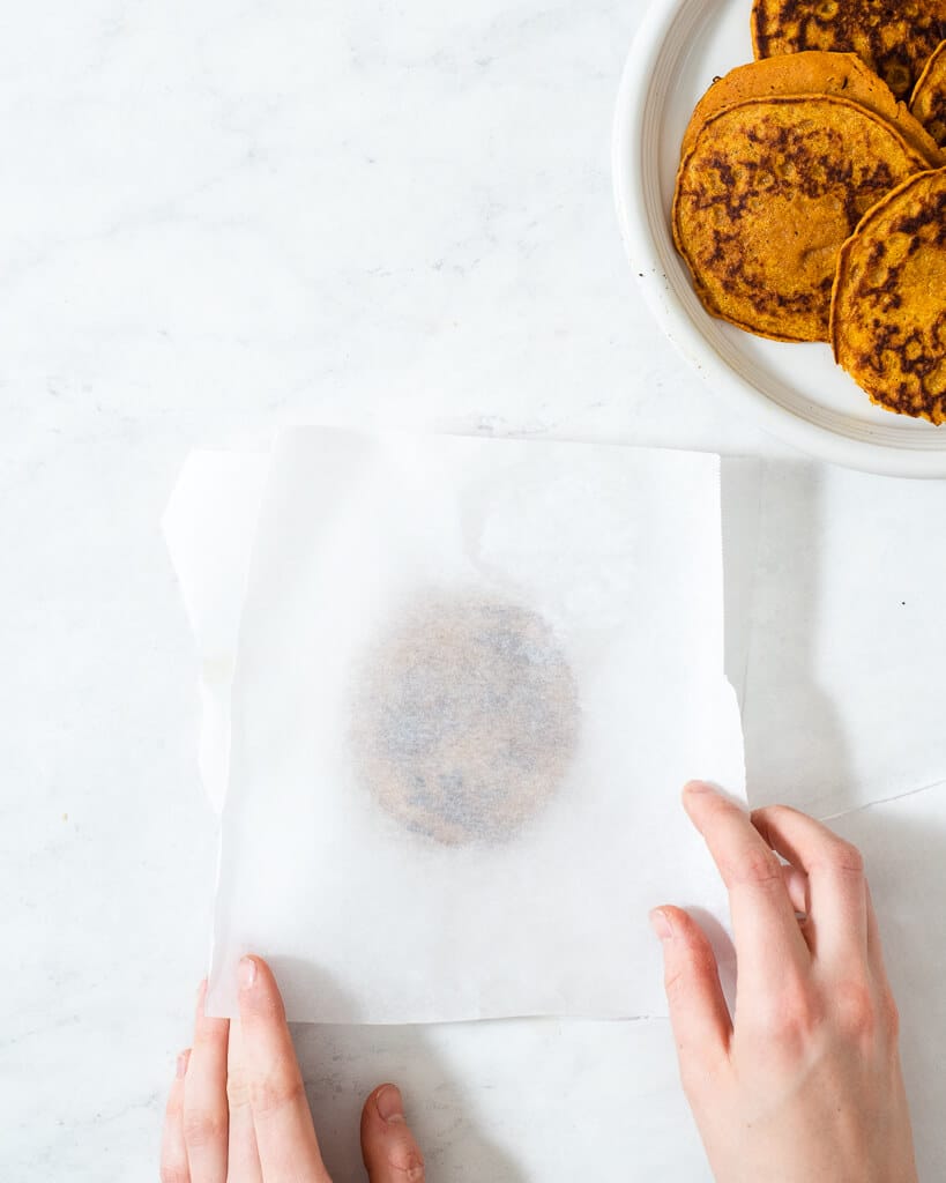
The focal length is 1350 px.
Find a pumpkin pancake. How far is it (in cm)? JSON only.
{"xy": [782, 206], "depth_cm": 48.9}
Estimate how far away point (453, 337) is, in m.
0.567
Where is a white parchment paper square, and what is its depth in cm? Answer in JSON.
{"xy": [606, 779], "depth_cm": 55.9}
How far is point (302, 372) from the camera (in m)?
0.568
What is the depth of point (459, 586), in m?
0.562
